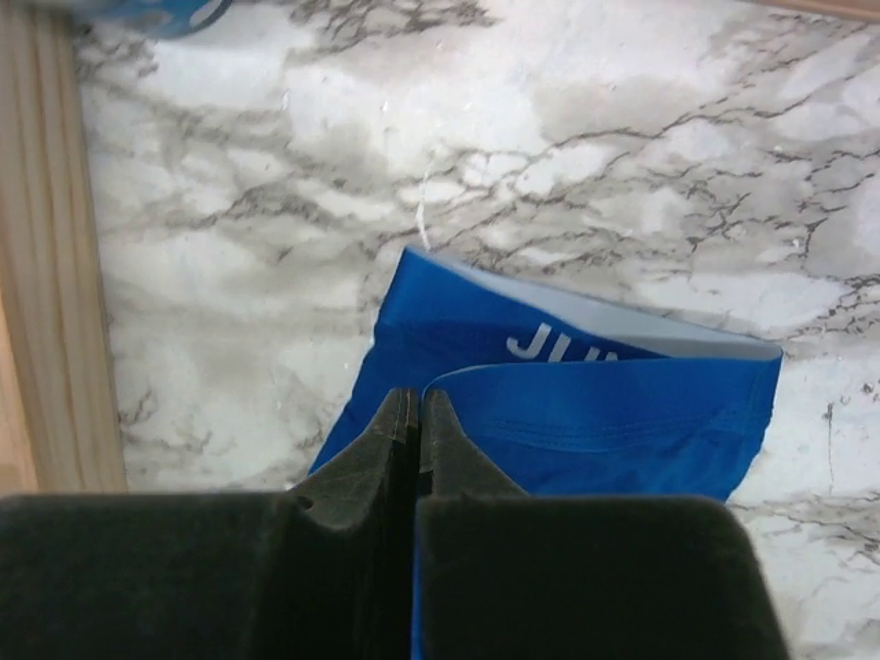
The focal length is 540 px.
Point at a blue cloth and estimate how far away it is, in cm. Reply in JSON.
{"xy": [587, 395], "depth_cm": 19.7}
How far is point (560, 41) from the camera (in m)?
0.181
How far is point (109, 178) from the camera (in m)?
0.209
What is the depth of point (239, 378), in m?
0.233
